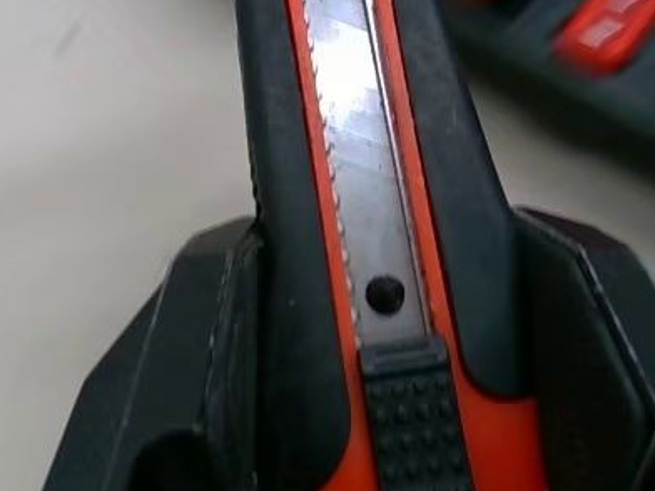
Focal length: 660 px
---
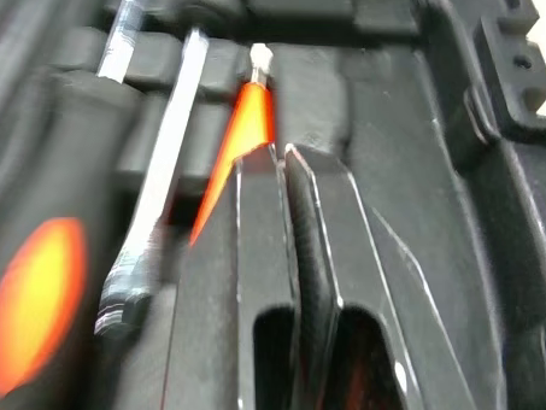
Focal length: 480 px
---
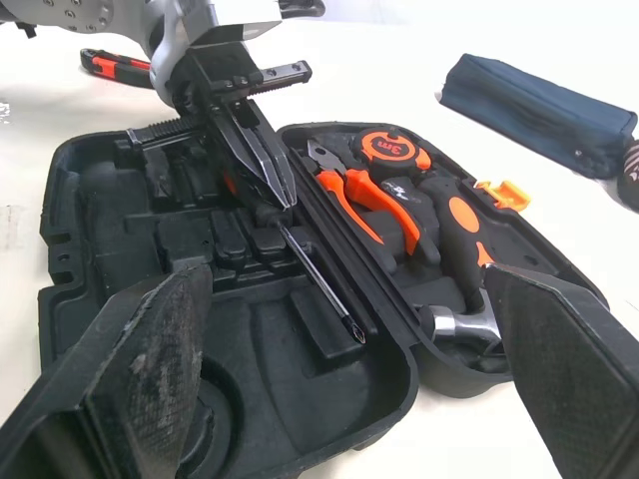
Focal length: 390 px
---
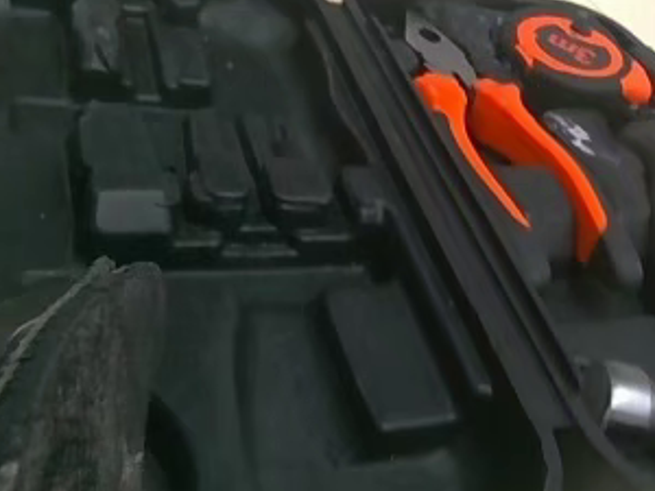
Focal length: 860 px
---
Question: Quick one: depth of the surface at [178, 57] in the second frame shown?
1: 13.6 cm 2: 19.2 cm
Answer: 1

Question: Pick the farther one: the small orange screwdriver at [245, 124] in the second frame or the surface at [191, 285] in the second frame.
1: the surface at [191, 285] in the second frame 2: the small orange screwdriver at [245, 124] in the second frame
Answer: 2

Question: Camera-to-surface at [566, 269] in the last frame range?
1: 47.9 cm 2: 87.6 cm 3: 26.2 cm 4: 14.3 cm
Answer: 3

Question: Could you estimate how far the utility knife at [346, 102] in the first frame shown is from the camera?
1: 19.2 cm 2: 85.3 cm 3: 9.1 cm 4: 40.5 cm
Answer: 3

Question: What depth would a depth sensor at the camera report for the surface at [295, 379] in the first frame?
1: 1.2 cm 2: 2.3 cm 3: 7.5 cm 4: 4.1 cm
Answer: 3

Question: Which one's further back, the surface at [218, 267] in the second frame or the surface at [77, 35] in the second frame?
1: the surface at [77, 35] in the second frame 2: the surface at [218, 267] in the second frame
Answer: 1

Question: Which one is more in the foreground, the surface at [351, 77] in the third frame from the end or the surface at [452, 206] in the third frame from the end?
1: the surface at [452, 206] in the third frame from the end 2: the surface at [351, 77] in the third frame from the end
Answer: 1

